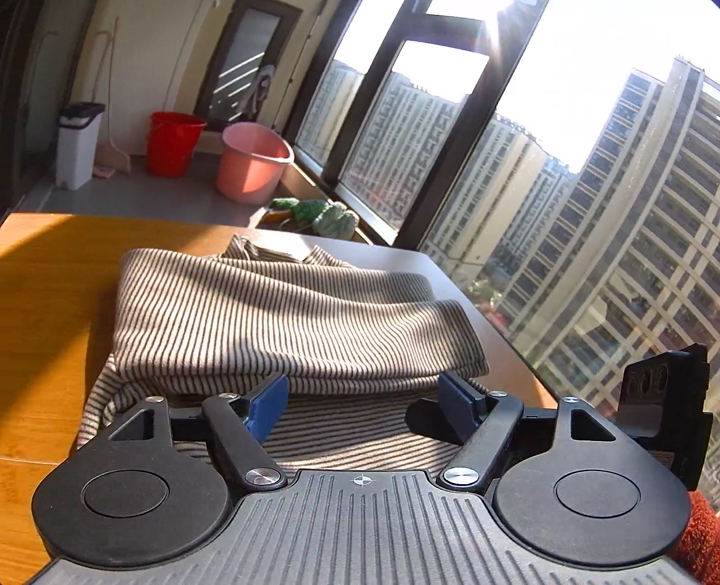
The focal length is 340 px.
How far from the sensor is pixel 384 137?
143.4cm

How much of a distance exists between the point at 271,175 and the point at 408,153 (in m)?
0.72

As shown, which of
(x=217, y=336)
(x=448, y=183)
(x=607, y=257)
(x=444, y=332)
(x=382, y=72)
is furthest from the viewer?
(x=382, y=72)

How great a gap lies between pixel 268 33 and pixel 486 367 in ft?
7.29

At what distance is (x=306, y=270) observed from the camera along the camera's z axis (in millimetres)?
277

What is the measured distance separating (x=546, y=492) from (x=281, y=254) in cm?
27.5

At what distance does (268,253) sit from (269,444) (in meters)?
0.17

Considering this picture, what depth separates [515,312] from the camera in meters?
1.00

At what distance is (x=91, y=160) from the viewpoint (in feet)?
3.73

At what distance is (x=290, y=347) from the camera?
0.22m

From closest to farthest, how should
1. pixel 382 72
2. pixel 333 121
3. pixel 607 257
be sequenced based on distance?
pixel 607 257 < pixel 382 72 < pixel 333 121

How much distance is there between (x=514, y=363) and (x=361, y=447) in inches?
10.47

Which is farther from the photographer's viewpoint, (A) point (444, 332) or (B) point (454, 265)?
(B) point (454, 265)

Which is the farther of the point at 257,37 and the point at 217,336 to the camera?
the point at 257,37

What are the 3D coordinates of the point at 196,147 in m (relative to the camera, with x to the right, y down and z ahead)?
(-1.050, -0.960, 1.817)

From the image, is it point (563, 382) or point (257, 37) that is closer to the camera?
point (563, 382)

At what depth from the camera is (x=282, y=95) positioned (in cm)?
184.3

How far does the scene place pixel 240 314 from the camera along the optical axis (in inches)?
8.63

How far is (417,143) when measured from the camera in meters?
1.28

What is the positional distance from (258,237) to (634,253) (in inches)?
36.90

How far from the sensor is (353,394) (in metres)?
0.23

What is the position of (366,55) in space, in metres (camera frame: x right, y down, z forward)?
(0.030, -1.343, 1.507)

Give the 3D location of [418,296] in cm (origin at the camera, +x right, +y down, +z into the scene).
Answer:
(5.7, -0.1, 32.9)
